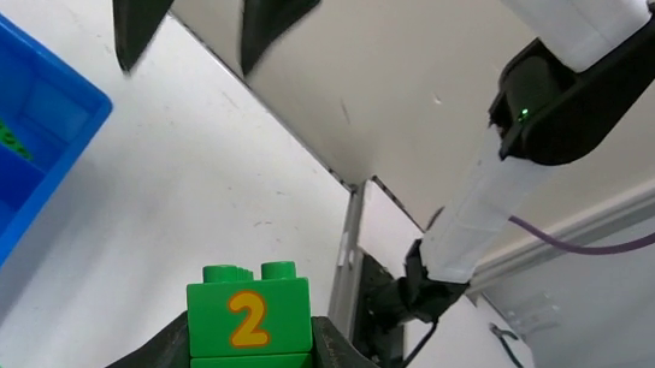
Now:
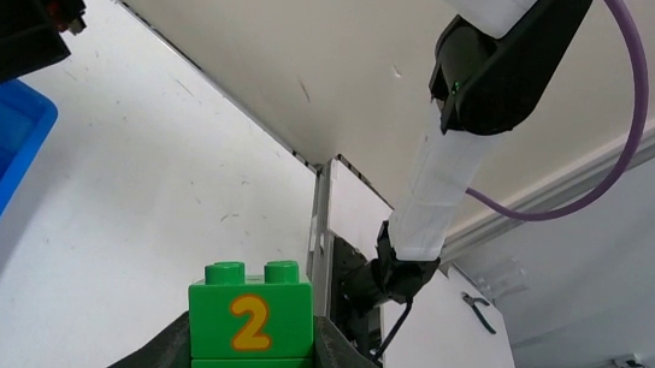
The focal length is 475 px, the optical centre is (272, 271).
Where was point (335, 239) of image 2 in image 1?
[364, 257]
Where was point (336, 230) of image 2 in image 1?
[366, 248]
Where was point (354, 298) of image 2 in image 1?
[378, 314]
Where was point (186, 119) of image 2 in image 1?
[228, 129]
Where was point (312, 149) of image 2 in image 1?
[348, 169]
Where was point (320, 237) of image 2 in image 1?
[350, 253]
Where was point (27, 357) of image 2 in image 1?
[61, 331]
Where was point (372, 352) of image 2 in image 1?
out of view
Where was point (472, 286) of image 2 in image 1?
[501, 319]
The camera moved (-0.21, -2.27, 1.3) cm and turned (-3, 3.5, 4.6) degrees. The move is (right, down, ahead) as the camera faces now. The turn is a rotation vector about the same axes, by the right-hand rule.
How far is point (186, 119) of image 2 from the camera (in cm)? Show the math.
Same point in image 1: (228, 129)
Lens distortion: small
With the camera's turn undone = (228, 129) rotated by (3, -3.5, -4.6) degrees = (185, 105)
Parallax in y = 105 − 119 = -14 px
Pixels from centre = 105 − 271 = -166 px
Depth = (focal length × move down − pixels from centre × move ahead) ÷ parallax = (475 × (-2.27) − (-166) × 1.3) ÷ (-14) = (-1078.25 − (-215.8)) ÷ (-14) = -862.45 ÷ (-14) = 61.6 cm
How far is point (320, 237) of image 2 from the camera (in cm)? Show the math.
Same point in image 1: (350, 253)
Lens distortion: small
With the camera's turn undone = (350, 253) rotated by (3, -3.5, -4.6) degrees = (318, 223)
Parallax in y = 223 − 237 = -14 px
Pixels from centre = 223 − 271 = -48 px
Depth = (focal length × move down − pixels from centre × move ahead) ÷ parallax = (475 × (-2.27) − (-48) × 1.3) ÷ (-14) = (-1078.25 − (-62.4)) ÷ (-14) = -1015.85 ÷ (-14) = 72.6 cm
